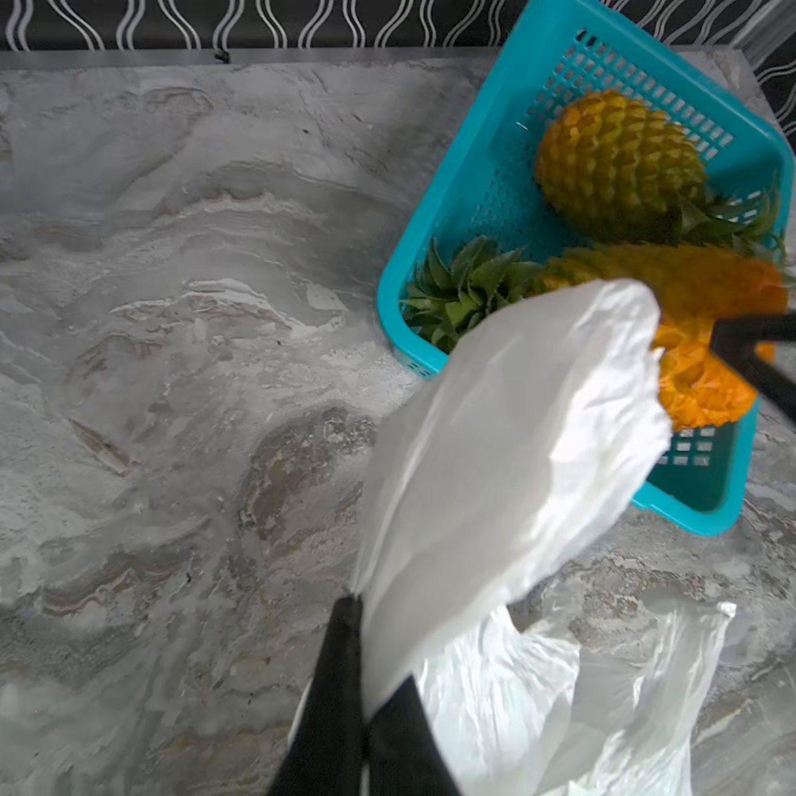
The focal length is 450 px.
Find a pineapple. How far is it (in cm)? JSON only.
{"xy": [619, 175], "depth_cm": 33.6}
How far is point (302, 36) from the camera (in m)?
0.414
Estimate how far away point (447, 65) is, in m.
0.453
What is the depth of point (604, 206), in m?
0.349
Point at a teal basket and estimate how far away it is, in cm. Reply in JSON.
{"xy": [574, 48], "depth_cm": 37.6}
